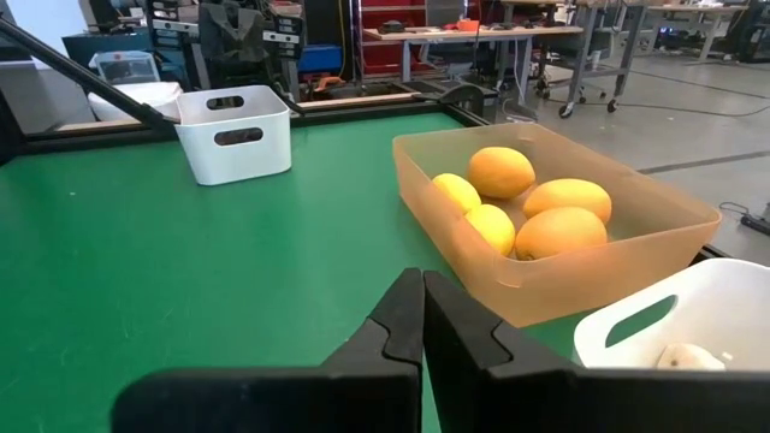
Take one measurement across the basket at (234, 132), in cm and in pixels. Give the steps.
Physical span ≈ 12.7 cm
Edges: (181, 141), (288, 129)
Span in the image = √((288 − 181)² + (141 − 129)²) = 108 px
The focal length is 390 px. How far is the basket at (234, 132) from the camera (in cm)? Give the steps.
Depth = focal length × physical span / span in the image = 390 × 12.7 / 108 = 45.9 cm
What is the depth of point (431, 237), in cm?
37.1
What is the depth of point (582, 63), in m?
3.341
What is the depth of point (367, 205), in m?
0.445
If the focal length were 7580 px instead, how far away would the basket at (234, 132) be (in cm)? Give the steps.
Depth = focal length × physical span / span in the image = 7580 × 12.7 / 108 = 891.4 cm
